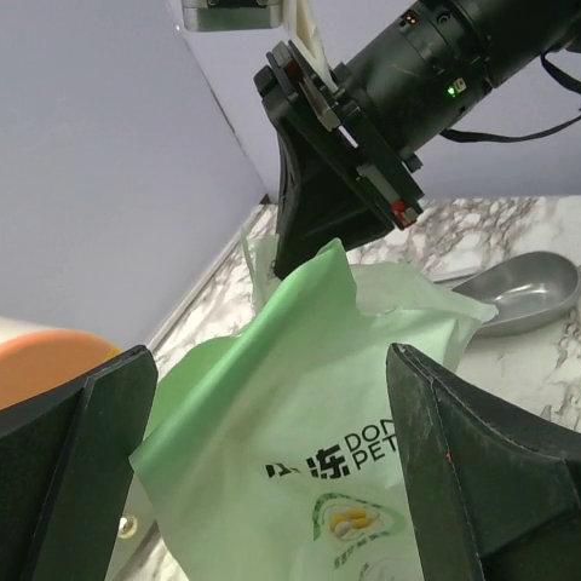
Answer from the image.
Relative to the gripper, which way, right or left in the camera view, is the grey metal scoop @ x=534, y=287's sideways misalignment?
right

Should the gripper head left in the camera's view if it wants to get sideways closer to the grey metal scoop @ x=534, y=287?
no

